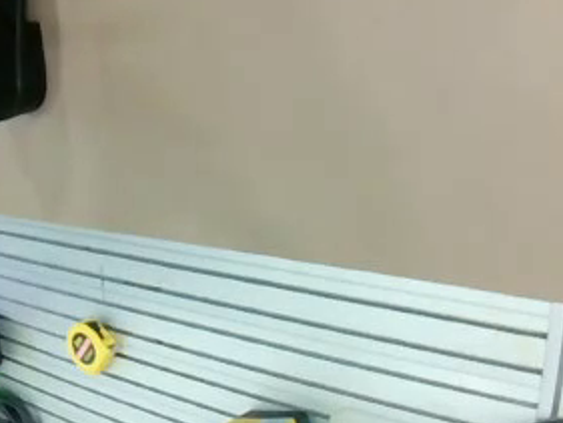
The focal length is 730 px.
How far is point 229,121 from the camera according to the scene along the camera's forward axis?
0.484 metres

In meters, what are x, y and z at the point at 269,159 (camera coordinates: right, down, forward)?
(-0.008, -0.034, 0.475)

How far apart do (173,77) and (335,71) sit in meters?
0.126

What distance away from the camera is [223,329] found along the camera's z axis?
708 millimetres

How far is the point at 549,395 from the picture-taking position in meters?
0.540

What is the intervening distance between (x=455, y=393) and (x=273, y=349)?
182 millimetres

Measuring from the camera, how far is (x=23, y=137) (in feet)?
1.967

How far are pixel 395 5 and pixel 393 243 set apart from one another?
0.142m

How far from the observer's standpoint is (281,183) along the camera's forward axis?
475 millimetres

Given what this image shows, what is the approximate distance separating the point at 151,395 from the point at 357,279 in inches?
12.26

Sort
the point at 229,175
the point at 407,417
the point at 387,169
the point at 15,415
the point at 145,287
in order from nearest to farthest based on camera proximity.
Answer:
the point at 387,169 → the point at 229,175 → the point at 407,417 → the point at 145,287 → the point at 15,415

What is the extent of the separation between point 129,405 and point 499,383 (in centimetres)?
44.4

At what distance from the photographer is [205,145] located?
50.0 centimetres

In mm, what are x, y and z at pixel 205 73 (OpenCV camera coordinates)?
(-50, -94, 486)

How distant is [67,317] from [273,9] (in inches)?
20.81

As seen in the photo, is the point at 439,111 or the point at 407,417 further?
the point at 407,417

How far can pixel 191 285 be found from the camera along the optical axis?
720mm

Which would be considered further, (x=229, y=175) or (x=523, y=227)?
(x=229, y=175)

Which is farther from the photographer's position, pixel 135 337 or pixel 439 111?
pixel 135 337

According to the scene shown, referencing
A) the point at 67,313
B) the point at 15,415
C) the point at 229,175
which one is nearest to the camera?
the point at 229,175

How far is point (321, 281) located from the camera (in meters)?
0.635

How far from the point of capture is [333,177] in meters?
0.453

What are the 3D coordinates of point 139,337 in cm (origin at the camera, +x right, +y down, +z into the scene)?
(-15.5, 13.8, 78.0)
